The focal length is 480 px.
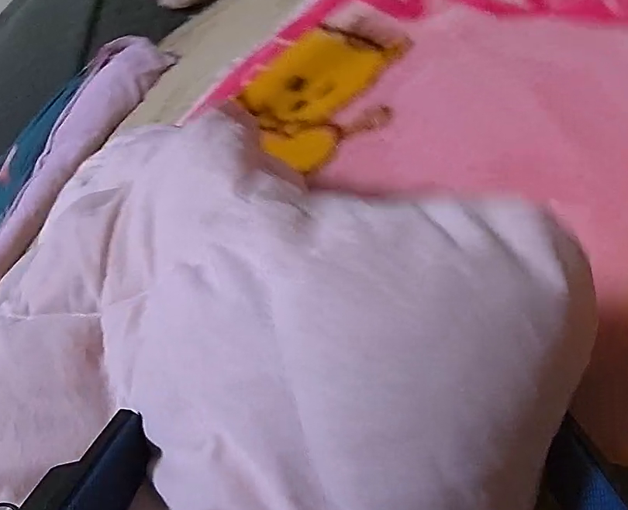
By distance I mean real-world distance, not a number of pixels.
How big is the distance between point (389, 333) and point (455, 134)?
14.6 centimetres

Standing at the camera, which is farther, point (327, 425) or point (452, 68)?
point (452, 68)

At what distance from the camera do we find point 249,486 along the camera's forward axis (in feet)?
0.255

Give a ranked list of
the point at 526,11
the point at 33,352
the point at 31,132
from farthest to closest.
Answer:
the point at 31,132
the point at 526,11
the point at 33,352

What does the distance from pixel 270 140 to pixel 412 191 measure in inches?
6.28

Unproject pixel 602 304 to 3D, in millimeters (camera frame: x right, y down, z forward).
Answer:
(75, 12, 107)

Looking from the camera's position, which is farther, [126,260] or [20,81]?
[20,81]

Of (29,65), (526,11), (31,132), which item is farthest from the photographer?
(29,65)

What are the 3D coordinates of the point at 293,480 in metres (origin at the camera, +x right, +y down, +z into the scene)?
(-0.004, 0.038, 0.074)

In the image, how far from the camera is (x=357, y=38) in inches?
12.81

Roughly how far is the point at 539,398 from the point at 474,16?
253 mm

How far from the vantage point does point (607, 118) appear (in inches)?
5.80

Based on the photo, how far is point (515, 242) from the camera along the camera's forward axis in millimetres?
86

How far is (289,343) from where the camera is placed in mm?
86

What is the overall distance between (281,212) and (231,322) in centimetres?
2.8

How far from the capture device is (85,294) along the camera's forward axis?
138 millimetres

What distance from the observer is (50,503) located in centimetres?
7.0

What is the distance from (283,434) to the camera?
3.10 inches

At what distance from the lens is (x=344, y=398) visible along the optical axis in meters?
0.076

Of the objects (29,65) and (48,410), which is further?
(29,65)

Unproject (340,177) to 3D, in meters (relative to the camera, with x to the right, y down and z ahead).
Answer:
(0.013, -0.040, 0.240)

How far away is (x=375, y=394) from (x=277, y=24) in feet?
2.018
